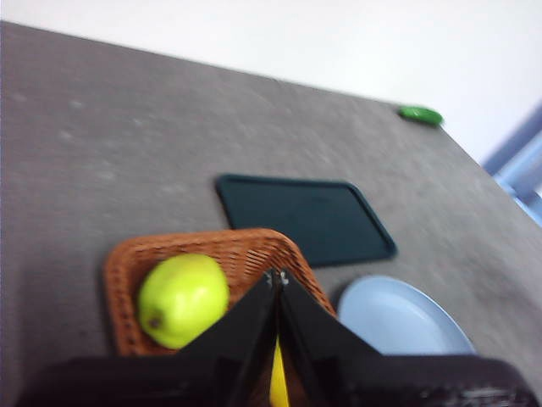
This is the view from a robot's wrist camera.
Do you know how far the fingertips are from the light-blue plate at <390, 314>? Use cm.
41.8 cm

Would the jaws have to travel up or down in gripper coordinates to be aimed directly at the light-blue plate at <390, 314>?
down

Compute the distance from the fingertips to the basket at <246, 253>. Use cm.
28.5 cm

